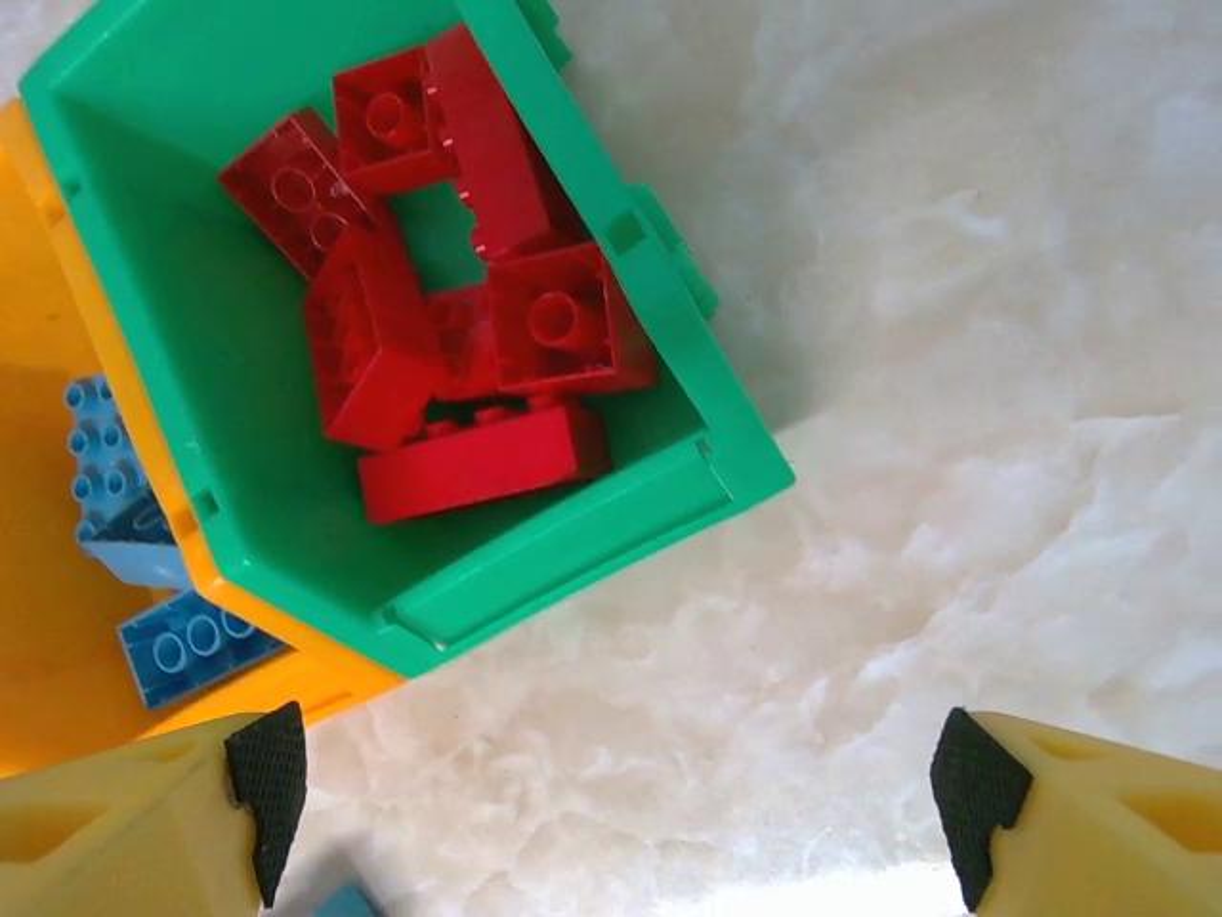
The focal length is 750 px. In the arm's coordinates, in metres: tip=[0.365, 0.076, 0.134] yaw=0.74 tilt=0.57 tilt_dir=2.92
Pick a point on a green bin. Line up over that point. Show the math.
Green bin: pixel (556, 564)
Going straight down, the gripper lands at: (765, 594)
Error right in the picture ≈ -0.047 m
Error up in the picture ≈ 0.011 m
Picture right, in the arm's axes = (cos(yaw), sin(yaw)) = (cos(0.74), sin(0.74)) = (0.738, 0.674)
Picture up, in the arm's axes = (-sin(yaw), cos(yaw)) = (-0.674, 0.738)
Move = error right × picture right + error up × picture up = -0.047 × (0.738, 0.674) + 0.011 × (-0.674, 0.738) = (-0.042, -0.024) m
Goal = tip + move = (0.365, 0.076) + (-0.042, -0.024) = (0.323, 0.052) m
Distance to move = √((-0.042)² + (-0.024)²) = 0.048 m
Lined up before the move (within 0.02 m)? 0.048 ≥ 0.02, so no
